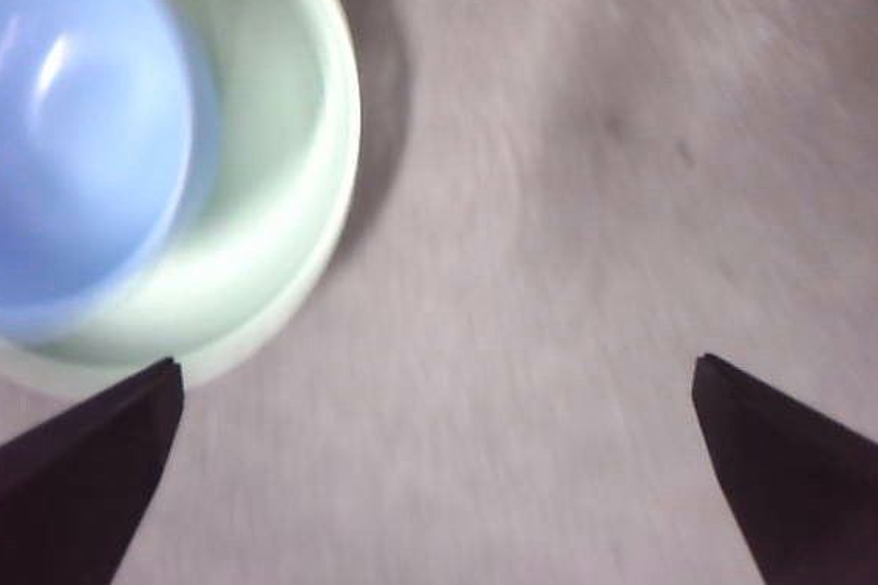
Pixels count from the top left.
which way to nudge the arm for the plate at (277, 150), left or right It's left for the plate at (277, 150).
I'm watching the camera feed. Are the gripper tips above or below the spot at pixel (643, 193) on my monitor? The gripper tips appear below the spot at pixel (643, 193) in the frame.
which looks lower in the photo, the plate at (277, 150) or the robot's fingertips The robot's fingertips are lower in the photo.
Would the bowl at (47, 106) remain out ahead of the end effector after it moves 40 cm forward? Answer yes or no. No.
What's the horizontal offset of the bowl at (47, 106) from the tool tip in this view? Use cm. 15.2 cm to the left, approximately.
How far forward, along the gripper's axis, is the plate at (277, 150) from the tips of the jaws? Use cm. 14.7 cm in the pointing direction.
